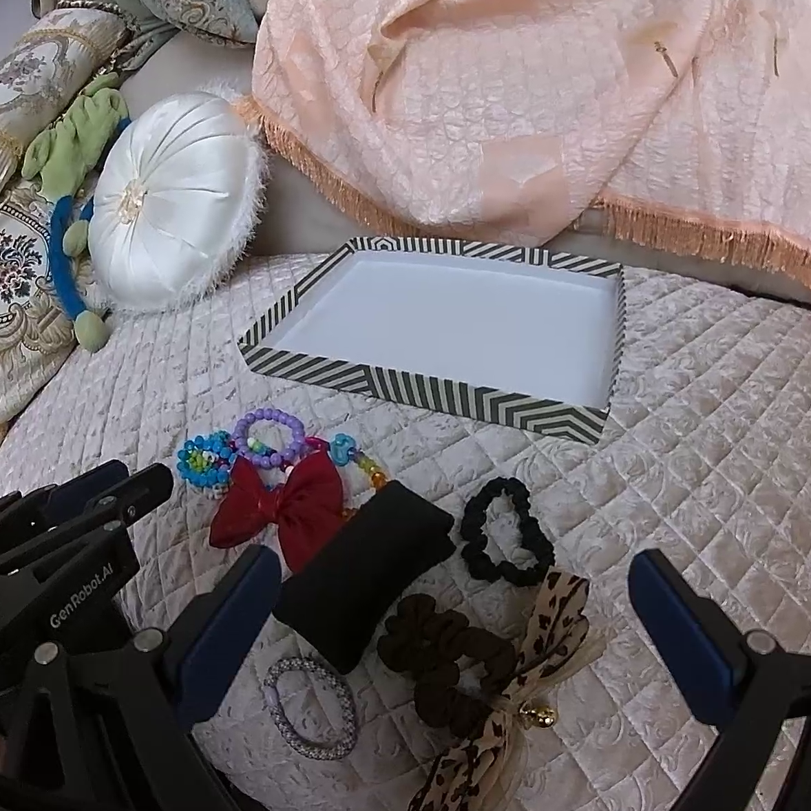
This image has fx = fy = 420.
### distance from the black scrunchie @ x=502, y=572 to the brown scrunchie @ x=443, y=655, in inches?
approximately 2.3 inches

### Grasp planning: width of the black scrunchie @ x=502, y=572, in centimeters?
approximately 5.0 centimeters

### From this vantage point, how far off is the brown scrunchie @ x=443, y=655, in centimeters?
approximately 18.5 centimeters

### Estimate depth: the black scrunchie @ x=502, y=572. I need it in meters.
approximately 0.224 meters

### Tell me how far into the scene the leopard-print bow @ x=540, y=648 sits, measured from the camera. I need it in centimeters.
approximately 17.6 centimeters

